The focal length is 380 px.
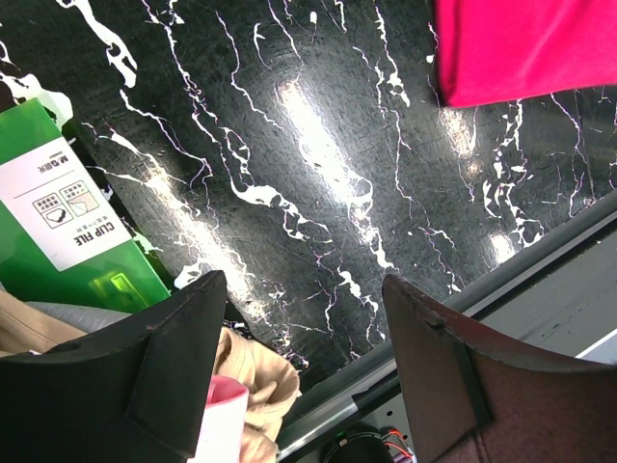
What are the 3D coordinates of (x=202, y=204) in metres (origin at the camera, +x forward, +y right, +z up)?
(0.261, -0.074, 0.022)

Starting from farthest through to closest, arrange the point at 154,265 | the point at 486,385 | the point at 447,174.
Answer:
the point at 447,174 → the point at 154,265 → the point at 486,385

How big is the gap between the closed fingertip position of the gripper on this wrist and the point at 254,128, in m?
0.144

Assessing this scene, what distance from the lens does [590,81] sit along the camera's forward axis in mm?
303

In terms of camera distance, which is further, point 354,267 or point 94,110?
point 354,267

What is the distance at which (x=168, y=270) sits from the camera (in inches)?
10.60

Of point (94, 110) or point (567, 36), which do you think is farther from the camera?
point (567, 36)

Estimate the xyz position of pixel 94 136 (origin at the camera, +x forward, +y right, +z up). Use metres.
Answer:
(0.232, -0.134, 0.061)

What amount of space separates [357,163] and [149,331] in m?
0.222

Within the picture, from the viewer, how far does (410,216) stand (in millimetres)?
307

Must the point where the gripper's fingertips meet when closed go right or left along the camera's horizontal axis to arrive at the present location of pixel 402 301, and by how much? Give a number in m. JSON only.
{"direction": "right", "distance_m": 0.033}

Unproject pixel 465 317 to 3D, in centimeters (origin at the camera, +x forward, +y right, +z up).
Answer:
(9.9, 4.1, -2.2)

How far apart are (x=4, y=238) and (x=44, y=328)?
0.062m

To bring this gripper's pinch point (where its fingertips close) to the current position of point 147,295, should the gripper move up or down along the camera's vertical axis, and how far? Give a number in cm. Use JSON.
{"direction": "down", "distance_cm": 2.2}

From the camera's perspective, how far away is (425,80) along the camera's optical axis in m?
0.275

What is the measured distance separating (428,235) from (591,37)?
0.192m

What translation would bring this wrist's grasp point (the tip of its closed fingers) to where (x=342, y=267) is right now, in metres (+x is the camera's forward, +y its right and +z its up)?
(0.156, 0.029, -0.007)

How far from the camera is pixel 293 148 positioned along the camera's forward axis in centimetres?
26.6

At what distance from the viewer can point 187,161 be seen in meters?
0.250

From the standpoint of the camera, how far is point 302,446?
0.354 metres

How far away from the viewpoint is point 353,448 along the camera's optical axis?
335 mm

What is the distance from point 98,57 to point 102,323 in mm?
159

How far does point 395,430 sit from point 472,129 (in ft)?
0.965

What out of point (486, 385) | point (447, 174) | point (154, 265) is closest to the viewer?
point (486, 385)

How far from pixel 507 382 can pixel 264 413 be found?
0.814 feet

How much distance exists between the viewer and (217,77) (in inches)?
9.41
